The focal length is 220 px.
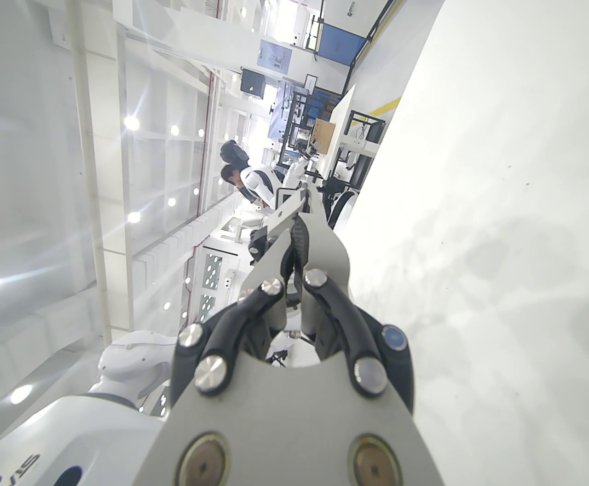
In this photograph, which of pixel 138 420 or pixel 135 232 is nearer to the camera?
pixel 138 420

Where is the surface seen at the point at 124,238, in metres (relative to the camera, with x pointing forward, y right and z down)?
(3.237, -2.755, 0.085)

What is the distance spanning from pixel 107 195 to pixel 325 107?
3779 mm

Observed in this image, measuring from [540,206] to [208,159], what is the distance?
591.9 centimetres

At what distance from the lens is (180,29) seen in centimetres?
307.6

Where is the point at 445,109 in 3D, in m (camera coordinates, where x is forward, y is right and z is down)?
(0.305, 0.217, -0.182)

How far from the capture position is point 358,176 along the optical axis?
2.00 metres

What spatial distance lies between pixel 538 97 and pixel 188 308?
259.86 inches

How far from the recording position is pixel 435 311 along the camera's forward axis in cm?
23.1

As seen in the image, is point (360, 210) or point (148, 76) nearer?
point (360, 210)

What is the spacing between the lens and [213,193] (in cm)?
593.0

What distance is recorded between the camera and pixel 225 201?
5880mm

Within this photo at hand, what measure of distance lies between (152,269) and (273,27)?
577.5cm

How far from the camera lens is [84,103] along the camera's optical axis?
2574 millimetres

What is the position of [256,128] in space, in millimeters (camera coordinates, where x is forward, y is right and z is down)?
(5338, -1062, -2705)

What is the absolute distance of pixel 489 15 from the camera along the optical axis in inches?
10.24

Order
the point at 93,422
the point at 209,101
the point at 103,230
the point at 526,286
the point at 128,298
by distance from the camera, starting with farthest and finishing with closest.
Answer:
the point at 209,101 > the point at 128,298 > the point at 103,230 > the point at 93,422 > the point at 526,286

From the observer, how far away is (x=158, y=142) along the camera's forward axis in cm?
383.5

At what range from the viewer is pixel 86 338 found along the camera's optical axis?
3518 millimetres

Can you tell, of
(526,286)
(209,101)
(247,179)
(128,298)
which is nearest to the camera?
(526,286)

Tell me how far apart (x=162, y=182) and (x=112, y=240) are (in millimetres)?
1508

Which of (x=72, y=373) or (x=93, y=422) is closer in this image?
(x=93, y=422)

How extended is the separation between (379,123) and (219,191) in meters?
5.16
